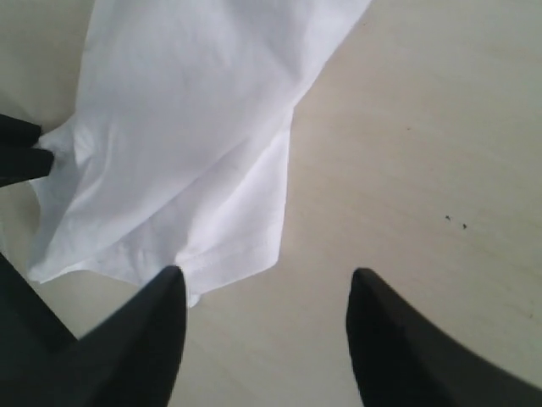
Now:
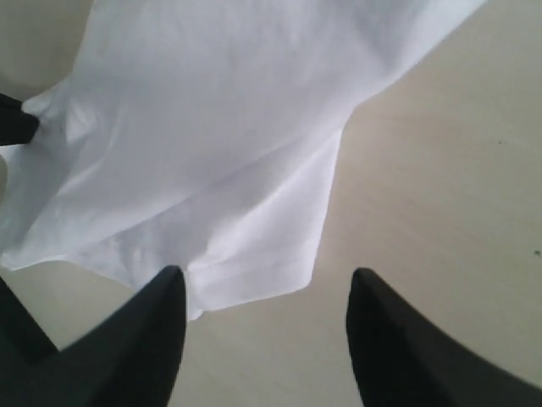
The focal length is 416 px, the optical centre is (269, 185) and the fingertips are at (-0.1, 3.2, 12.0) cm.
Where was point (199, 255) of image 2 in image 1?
[183, 247]
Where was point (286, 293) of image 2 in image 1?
[258, 273]
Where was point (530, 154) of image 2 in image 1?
[435, 137]
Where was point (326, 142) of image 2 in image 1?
[272, 142]
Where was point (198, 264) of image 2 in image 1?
[184, 256]
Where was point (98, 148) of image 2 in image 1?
[99, 166]
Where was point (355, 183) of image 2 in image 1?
[305, 175]
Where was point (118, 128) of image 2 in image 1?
[113, 144]
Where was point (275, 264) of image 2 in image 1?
[246, 249]
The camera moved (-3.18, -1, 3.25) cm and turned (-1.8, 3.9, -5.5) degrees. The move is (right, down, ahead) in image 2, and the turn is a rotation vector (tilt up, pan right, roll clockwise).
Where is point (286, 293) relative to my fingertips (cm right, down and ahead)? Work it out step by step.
In image 1: (258, 273)
Lens distortion: small
Without the rotation = (258, 273) rotated by (1.8, -3.9, 5.5) degrees = (222, 257)
Disparity in x = 222 - 286 = -64 px
Pixels from centre = 222 - 269 = -47 px
Depth = (focal length * move right - pixels from centre * move ahead) / disparity = (416 * (-3.18) - (-47) * 3.25) / (-64) = (-1322.88 - (-152.75)) / (-64) = -1170.13 / (-64) = 18.3 cm
Right of the camera = (x - centre x) * depth / focal length = (286 - 269) * 18.3 / 416 = 0.7 cm
Down from the camera = (y - centre y) * depth / focal length = (293 - 185) * 18.3 / 416 = 4.8 cm
From the fingertips = (right, down, depth) - fingertips = (0.7, 4.8, 18.3) - (-0.1, 3.2, 12.0) = (0.8, 1.6, 6.3) cm
Is that point where the fingertips would close? no
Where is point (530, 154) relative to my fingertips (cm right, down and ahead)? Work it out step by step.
In image 1: (435, 137)
Lens distortion: small
Without the rotation = (435, 137) rotated by (1.8, -3.9, 5.5) degrees = (408, 140)
Disparity in x = 408 - 530 = -122 px
Pixels from centre = 408 - 269 = 139 px
Depth = (focal length * move right - pixels from centre * move ahead) / disparity = (416 * (-3.18) - 139 * 3.25) / (-122) = (-1322.88 - 451.75) / (-122) = -1774.63 / (-122) = 14.5 cm
Right of the camera = (x - centre x) * depth / focal length = (530 - 269) * 14.5 / 416 = 9.1 cm
Down from the camera = (y - centre y) * depth / focal length = (154 - 185) * 14.5 / 416 = -1.1 cm
From the fingertips = (right, down, depth) - fingertips = (9.1, -1.1, 14.5) - (-0.1, 3.2, 12.0) = (9.2, -4.3, 2.5) cm
Is that point where the fingertips would close? no
